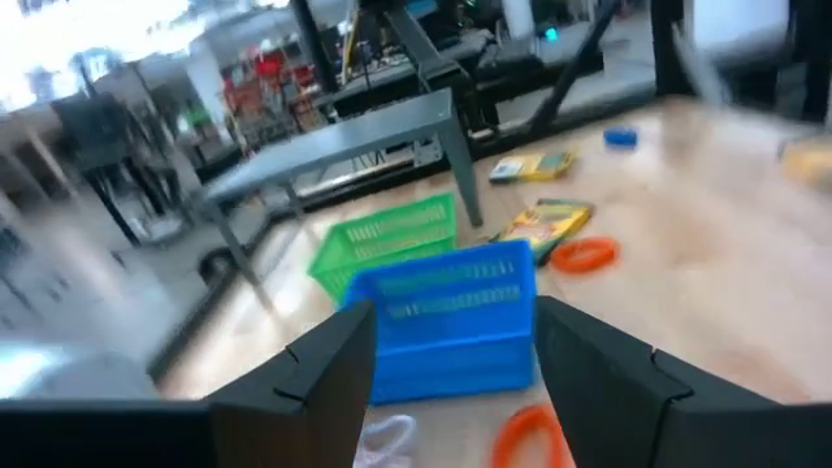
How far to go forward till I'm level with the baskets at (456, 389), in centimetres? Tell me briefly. About 13.4 cm.
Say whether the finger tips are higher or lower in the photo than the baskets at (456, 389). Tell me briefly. In the photo, the finger tips appear higher than the baskets at (456, 389).
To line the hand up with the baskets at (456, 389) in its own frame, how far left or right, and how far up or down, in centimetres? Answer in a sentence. Move 1.4 cm to the right and 13.6 cm down.
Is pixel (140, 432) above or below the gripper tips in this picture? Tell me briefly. In the picture, pixel (140, 432) is below the gripper tips.
